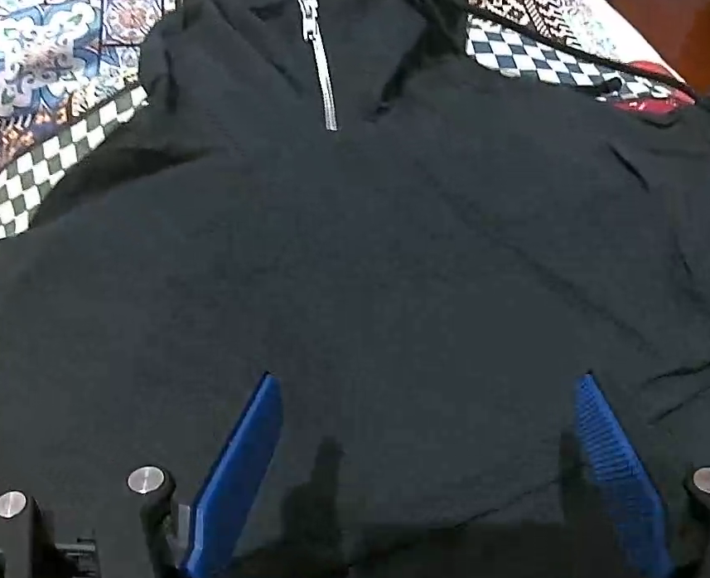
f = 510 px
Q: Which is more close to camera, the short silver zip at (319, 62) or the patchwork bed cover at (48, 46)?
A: The short silver zip, it seems.
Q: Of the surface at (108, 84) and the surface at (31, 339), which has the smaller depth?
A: The surface at (31, 339) is closest.
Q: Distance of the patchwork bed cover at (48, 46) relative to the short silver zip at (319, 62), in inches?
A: About 12.9 in, straight-line.
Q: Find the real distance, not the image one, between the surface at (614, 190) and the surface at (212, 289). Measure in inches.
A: Straight line: 8.2 in.
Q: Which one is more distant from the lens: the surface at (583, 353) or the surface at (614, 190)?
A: The surface at (614, 190), it's more distant.
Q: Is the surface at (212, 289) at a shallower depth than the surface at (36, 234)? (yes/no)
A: yes
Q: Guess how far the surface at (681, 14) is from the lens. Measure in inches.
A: Depth: 50.1 in.
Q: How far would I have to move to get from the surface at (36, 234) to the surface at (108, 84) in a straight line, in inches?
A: Around 5.4 in, point to point.
